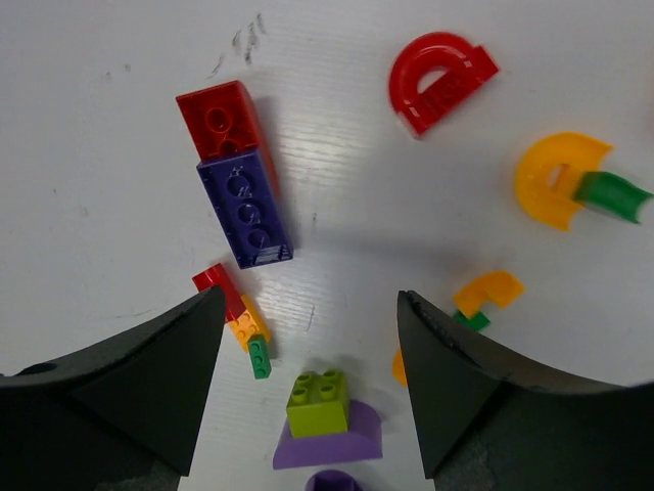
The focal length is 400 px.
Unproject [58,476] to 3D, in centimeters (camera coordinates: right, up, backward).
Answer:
(-4.3, -3.7, -6.4)

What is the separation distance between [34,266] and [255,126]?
0.583 ft

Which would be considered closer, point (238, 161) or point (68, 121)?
point (238, 161)

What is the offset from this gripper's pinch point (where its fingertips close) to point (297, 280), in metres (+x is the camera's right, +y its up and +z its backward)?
(-0.011, -0.002, -0.089)

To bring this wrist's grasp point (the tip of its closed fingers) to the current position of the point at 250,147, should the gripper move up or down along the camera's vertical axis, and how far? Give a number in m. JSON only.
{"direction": "up", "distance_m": 0.068}

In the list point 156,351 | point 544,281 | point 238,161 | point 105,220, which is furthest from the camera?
point 105,220

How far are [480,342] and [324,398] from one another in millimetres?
146

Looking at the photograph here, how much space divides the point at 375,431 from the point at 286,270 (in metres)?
0.106

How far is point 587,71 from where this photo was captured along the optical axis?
0.200m

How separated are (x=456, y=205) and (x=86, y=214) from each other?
22.1 centimetres

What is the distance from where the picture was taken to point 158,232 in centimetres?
24.2

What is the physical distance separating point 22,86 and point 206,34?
0.118m

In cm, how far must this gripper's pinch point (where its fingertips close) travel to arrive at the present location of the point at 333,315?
9.3

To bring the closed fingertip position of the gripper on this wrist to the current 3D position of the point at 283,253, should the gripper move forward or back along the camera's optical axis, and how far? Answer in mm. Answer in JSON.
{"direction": "forward", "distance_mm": 77}

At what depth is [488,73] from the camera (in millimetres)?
189

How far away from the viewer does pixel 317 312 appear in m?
0.240

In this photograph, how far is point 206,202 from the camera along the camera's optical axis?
0.772 feet

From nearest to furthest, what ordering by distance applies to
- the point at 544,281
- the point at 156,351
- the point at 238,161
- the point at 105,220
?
the point at 156,351 < the point at 238,161 < the point at 544,281 < the point at 105,220

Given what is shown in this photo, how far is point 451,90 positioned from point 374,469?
0.752 ft

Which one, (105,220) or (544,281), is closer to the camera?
(544,281)

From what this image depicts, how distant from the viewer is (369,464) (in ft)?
0.838

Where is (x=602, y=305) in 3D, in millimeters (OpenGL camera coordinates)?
(154, -32, -220)

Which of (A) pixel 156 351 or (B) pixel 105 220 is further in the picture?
(B) pixel 105 220

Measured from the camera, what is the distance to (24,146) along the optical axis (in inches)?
9.52

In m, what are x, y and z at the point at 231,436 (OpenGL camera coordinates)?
(-0.062, -0.125, -0.263)

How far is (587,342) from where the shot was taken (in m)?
0.225

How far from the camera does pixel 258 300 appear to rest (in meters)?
0.243
